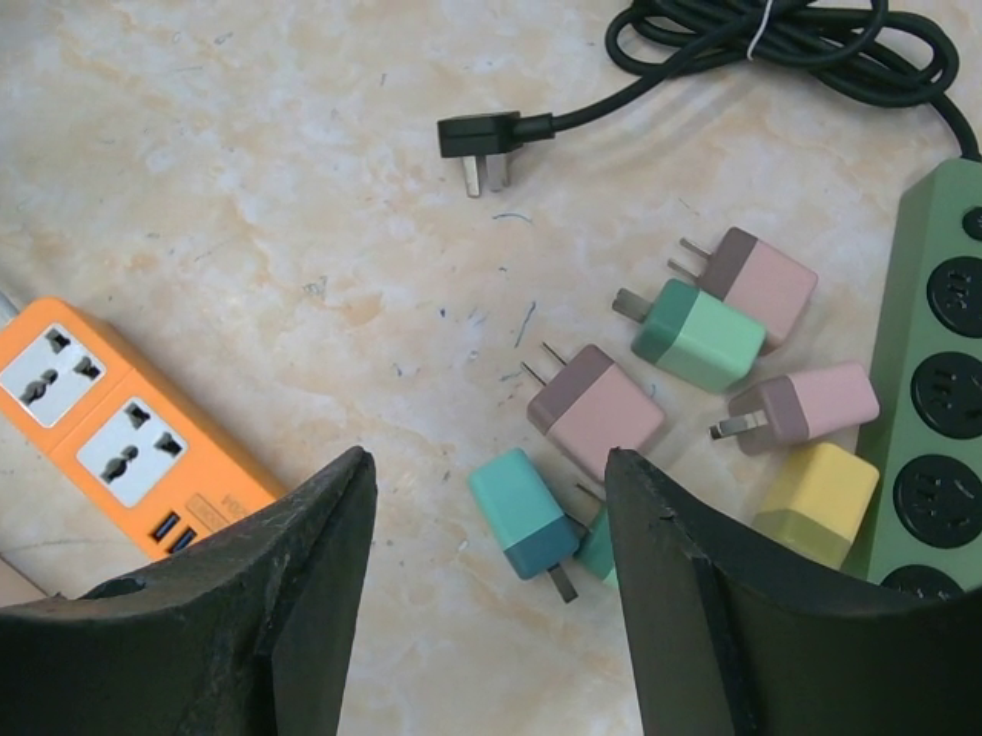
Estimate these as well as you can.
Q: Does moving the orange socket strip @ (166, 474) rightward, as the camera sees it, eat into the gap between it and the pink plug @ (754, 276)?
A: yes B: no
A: A
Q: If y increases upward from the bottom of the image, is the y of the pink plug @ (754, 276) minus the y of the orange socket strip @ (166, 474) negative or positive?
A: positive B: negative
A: A
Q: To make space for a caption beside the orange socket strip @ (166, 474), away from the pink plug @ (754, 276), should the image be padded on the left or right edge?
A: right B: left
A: B
